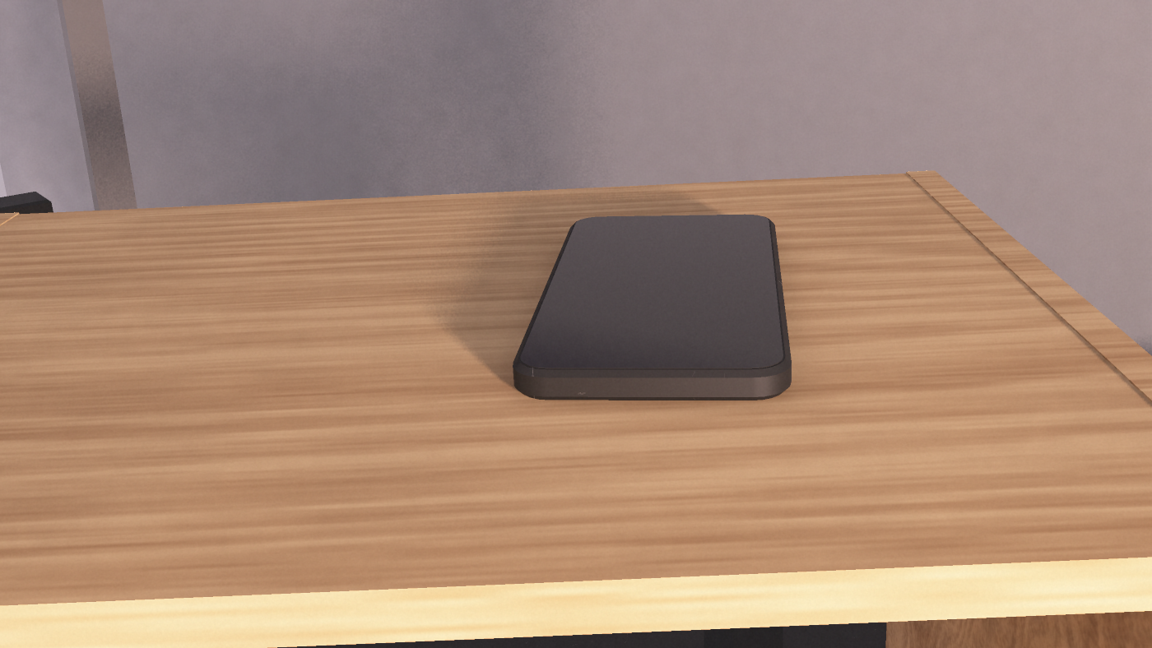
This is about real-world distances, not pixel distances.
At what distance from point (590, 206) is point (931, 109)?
2450 millimetres

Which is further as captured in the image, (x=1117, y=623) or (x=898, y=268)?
(x=898, y=268)

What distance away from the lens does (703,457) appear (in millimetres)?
276

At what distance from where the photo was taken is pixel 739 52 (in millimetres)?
2977

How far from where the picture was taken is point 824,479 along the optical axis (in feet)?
0.868

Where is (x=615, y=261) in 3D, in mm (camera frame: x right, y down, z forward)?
(12, -19, 385)

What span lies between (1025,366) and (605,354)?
0.341 ft

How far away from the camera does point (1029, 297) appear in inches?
14.30

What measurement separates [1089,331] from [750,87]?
2727mm

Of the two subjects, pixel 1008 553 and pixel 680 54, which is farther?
pixel 680 54

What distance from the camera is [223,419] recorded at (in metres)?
0.308

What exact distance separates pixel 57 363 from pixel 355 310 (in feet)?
0.274

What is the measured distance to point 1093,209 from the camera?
104.24 inches

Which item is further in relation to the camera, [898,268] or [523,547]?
[898,268]

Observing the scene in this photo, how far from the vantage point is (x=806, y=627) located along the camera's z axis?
8.292 feet

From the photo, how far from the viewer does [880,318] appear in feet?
1.156

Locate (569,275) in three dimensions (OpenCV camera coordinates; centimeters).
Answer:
(-0.2, -1.4, 37.5)
